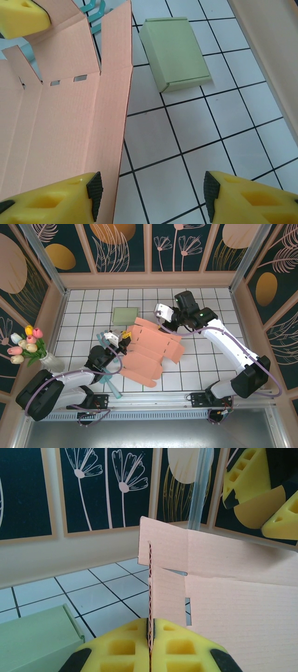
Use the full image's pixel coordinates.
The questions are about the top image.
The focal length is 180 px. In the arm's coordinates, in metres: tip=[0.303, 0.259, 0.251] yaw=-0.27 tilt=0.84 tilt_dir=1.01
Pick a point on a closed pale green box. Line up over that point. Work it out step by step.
Closed pale green box: at (177, 53)
Where the gripper would land: (110, 179)
Error right in the image ≈ 0.118 m
Error up in the image ≈ 0.239 m
Image right, in the arm's axes = (cos(yaw), sin(yaw)) = (cos(-0.27), sin(-0.27)) = (0.964, -0.267)
Image up, in the arm's axes = (-sin(yaw), cos(yaw)) = (0.267, 0.964)
Move = error right * image right + error up * image up = 0.118 * (0.964, -0.267) + 0.239 * (0.267, 0.964) = (0.178, 0.199) m
New position = tip + move = (0.303, 0.259) + (0.178, 0.199) = (0.481, 0.458) m
Distance to move = sqrt(0.178^2 + 0.199^2) = 0.267 m
Lined up before the move (within 0.02 m)? 0.267 >= 0.02, so no
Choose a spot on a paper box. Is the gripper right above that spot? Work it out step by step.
Paper box: at (65, 126)
Where the gripper would land: (110, 179)
Error right in the image ≈ -0.055 m
Error up in the image ≈ 0.046 m
Image right, in the arm's axes = (cos(yaw), sin(yaw)) = (cos(-0.27), sin(-0.27)) = (0.964, -0.267)
Image up, in the arm's axes = (-sin(yaw), cos(yaw)) = (0.267, 0.964)
Move = error right * image right + error up * image up = -0.055 * (0.964, -0.267) + 0.046 * (0.267, 0.964) = (-0.041, 0.059) m
New position = tip + move = (0.303, 0.259) + (-0.041, 0.059) = (0.262, 0.318) m
Distance to move = sqrt((-0.041)^2 + 0.059^2) = 0.072 m
Lined up (within 0.02 m)? 0.072 >= 0.02, so no
